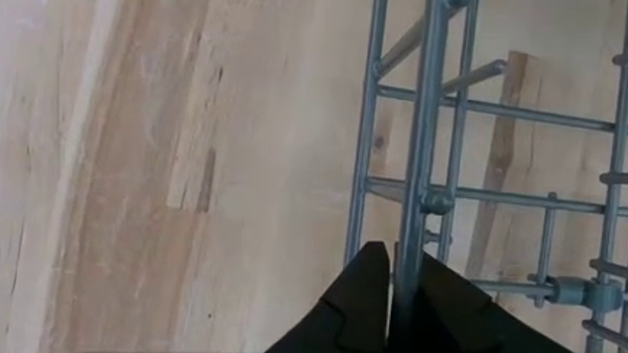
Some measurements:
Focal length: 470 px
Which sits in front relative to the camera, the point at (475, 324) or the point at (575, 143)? the point at (475, 324)
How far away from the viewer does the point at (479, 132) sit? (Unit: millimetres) 204 mm
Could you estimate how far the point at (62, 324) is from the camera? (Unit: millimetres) 199 mm
